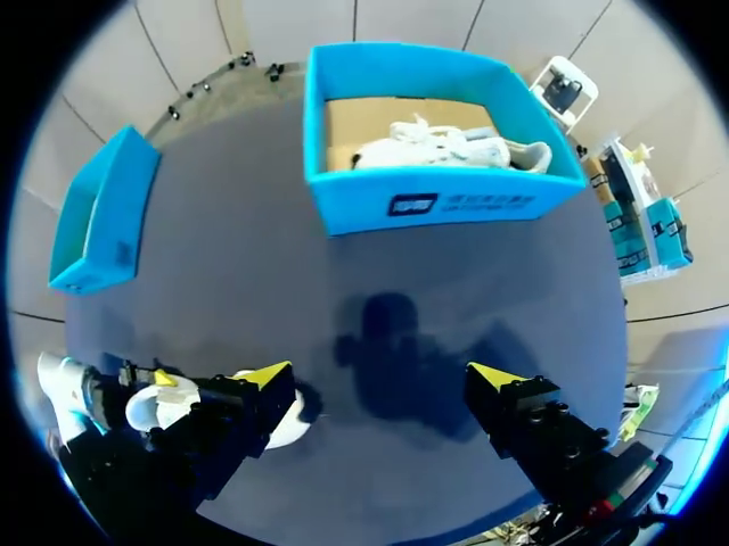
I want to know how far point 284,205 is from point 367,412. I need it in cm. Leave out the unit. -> 32.0
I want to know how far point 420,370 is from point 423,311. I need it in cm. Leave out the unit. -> 8.2
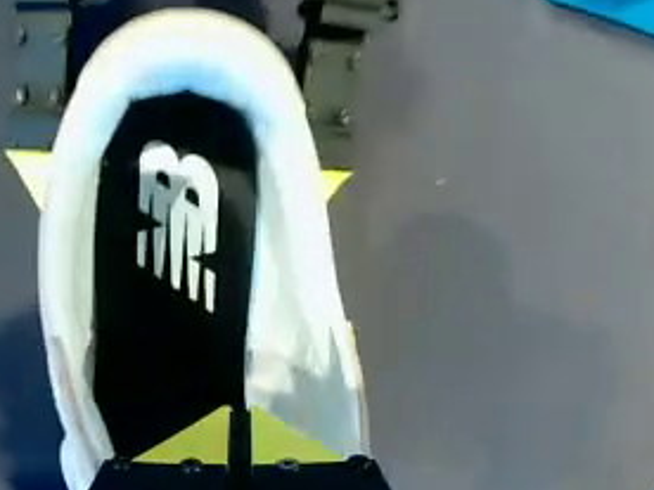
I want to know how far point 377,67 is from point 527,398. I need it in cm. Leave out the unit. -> 21.1
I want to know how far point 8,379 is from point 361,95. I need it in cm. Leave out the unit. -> 21.4
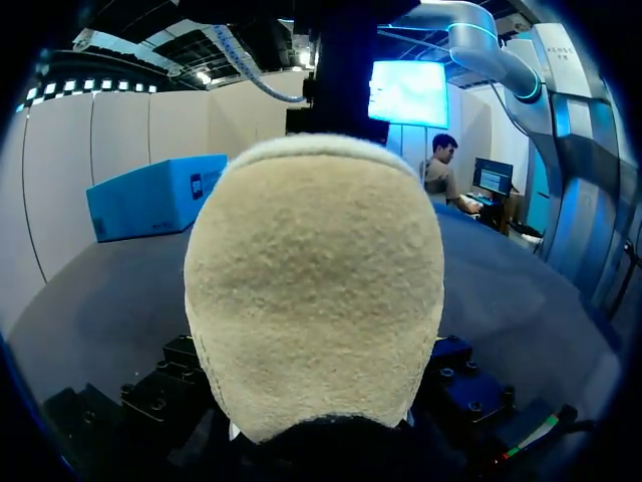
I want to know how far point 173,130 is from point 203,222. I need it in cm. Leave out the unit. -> 280.1
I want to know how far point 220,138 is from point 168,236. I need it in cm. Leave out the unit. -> 246.7
